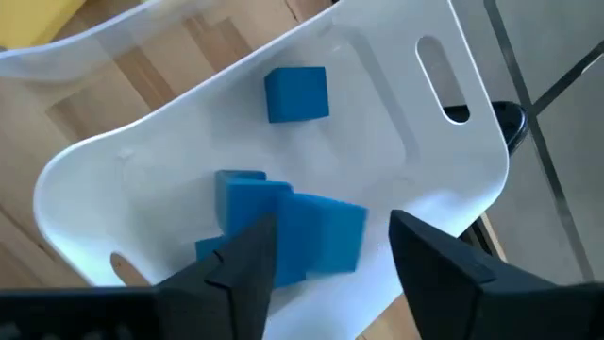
1. Determine whether the separate cube at (296, 93) lies to the right or left of the gripper in image coordinates.
Left
2. The glossy bin at (414, 132) left or right of gripper?
Right
3. Which vertical direction in the image leads the gripper away from the separate cube at (296, 93)?
Down
